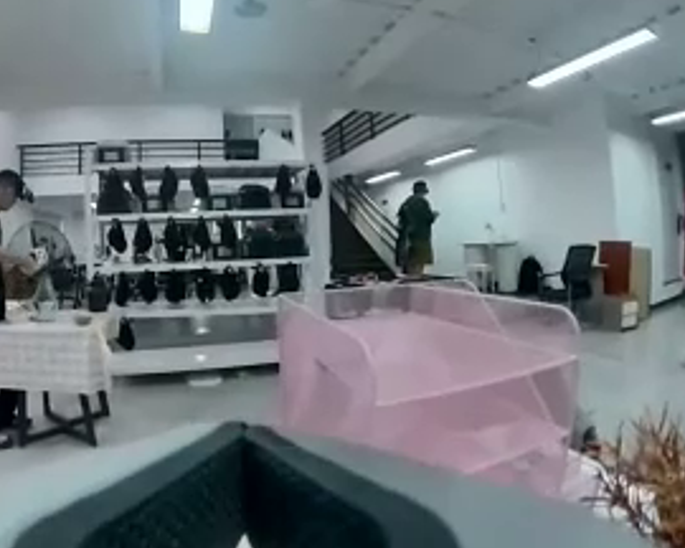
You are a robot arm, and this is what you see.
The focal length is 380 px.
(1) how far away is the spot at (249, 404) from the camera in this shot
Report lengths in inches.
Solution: 104.4 inches.
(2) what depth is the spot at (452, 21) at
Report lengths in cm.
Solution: 280.5 centimeters.
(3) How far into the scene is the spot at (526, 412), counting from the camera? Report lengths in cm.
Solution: 35.1 centimeters.
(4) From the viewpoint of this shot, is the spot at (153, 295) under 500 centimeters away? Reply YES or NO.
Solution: YES.
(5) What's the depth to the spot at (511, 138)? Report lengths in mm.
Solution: 5309 millimeters.
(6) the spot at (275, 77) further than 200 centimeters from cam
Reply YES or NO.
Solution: YES.
